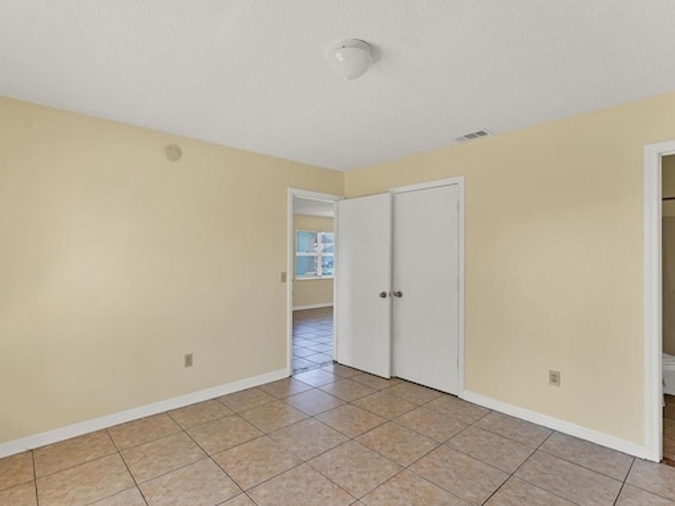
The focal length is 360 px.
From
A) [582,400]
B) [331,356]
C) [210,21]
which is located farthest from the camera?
[331,356]

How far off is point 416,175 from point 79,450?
3.76 meters

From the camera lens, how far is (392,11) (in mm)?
1595

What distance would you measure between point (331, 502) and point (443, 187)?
2.85 metres

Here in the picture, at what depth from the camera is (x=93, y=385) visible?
2.59 m

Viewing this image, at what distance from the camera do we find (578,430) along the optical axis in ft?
9.31

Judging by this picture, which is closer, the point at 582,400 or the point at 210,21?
the point at 210,21

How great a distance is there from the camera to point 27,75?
1956 millimetres

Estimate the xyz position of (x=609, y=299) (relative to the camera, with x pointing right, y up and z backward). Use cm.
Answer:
(193, -34, -275)

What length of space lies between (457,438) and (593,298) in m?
1.44

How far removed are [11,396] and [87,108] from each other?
2091mm

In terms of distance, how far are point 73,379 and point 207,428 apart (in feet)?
3.54

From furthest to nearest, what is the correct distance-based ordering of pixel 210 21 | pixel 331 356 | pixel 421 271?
1. pixel 331 356
2. pixel 421 271
3. pixel 210 21

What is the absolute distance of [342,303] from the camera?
4.49m

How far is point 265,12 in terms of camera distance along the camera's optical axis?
156 centimetres

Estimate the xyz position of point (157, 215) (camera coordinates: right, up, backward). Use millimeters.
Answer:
(-1566, 321, -2940)

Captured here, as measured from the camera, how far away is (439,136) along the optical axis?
3289 millimetres

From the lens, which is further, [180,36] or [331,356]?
[331,356]

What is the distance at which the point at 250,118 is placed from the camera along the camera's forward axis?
9.11 ft

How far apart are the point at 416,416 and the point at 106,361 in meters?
2.59

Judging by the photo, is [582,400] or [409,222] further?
[409,222]

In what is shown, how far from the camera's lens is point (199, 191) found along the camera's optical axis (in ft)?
10.6

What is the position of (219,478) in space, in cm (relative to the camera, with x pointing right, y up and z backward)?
(-73, -139, -212)
